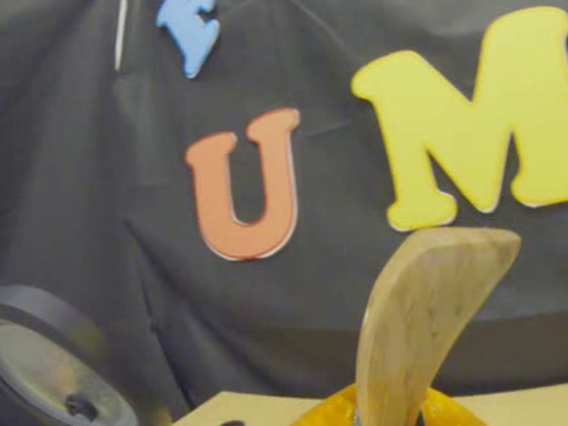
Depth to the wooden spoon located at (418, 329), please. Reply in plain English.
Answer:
Close to 3.7 inches.
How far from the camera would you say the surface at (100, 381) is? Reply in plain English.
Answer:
Around 12.8 inches.
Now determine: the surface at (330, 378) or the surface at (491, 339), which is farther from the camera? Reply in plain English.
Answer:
The surface at (330, 378) is further away.
